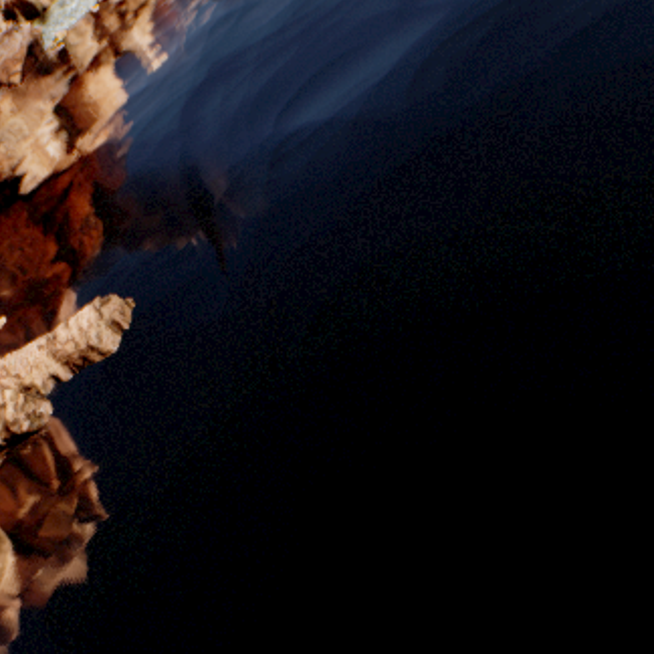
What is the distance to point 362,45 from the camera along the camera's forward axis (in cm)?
1910

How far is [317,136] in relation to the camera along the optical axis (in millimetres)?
17080

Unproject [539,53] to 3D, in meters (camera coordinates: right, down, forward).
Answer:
(4.00, -5.12, 14.67)

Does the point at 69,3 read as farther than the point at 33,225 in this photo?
Yes

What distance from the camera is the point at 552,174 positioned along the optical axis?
12151 mm

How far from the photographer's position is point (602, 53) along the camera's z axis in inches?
539

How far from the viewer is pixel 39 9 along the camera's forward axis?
4384cm

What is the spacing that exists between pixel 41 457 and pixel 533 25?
46.2ft

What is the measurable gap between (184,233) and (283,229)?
3.61 metres

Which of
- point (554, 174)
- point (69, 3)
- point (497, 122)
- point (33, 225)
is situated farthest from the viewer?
point (69, 3)

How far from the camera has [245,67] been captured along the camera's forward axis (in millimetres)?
22493

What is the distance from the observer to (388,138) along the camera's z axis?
50.4 feet

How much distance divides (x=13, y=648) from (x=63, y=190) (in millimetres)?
18216

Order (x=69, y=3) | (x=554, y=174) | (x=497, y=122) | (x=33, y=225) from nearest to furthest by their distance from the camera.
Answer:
(x=554, y=174) → (x=497, y=122) → (x=33, y=225) → (x=69, y=3)

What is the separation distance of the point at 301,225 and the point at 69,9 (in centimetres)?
3624

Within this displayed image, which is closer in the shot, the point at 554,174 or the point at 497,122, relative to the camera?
the point at 554,174

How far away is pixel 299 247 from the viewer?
14405mm

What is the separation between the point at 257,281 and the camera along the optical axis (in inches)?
565

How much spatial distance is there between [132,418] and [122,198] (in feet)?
33.0

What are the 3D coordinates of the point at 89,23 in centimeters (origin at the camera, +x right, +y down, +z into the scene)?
(-1383, -1680, 3923)

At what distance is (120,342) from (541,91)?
10.3 metres

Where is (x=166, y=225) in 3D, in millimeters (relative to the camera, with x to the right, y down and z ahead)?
(-4561, -2672, 18314)
